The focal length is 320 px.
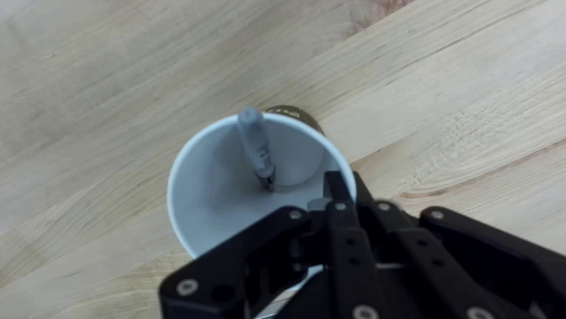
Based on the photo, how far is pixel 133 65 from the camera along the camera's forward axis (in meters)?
0.24

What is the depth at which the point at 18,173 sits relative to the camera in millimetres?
272

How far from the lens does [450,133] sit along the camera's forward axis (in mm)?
247

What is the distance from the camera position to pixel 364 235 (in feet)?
0.33

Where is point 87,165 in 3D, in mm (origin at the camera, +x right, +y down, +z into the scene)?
(-163, 3, 267)

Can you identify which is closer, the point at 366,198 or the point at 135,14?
the point at 366,198

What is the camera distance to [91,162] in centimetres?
26.6

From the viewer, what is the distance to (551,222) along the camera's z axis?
267 millimetres

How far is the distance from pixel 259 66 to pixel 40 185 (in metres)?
0.21

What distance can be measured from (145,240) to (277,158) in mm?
143

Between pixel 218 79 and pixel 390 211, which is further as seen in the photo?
pixel 218 79

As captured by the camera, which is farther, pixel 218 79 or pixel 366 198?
pixel 218 79

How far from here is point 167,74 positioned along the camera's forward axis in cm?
24.1

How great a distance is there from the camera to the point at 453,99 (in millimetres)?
238

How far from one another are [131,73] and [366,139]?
18.4 centimetres

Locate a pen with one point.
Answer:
(257, 146)

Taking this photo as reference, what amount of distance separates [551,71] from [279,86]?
0.19m

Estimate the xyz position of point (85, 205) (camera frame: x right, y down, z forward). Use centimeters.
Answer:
(-17.2, 3.8, 27.9)
